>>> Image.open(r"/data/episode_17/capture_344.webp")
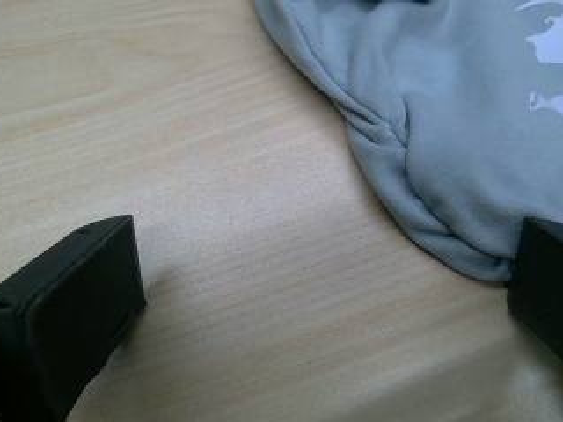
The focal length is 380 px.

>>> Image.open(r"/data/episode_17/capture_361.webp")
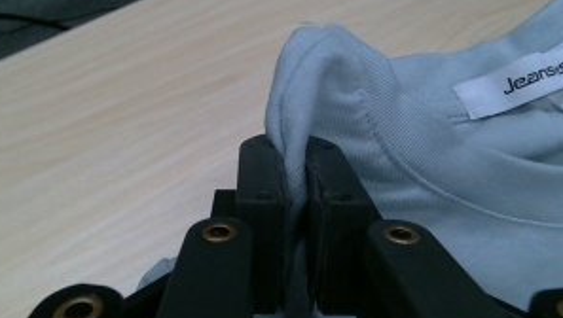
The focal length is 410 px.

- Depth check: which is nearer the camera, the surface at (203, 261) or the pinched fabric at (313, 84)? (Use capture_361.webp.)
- The surface at (203, 261) is nearer the lens.
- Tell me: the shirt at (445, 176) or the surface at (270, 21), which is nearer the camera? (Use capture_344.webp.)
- The closer one is the shirt at (445, 176).
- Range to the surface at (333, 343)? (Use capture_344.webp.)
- 9.1 cm or so.
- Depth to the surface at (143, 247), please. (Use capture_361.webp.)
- 21.3 cm.
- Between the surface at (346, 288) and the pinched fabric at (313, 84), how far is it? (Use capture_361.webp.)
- Around 5.3 cm, point to point.
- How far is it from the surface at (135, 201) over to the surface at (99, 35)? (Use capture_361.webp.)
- Roughly 15.4 cm.
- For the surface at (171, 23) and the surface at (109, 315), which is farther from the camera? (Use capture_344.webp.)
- Probably the surface at (171, 23).
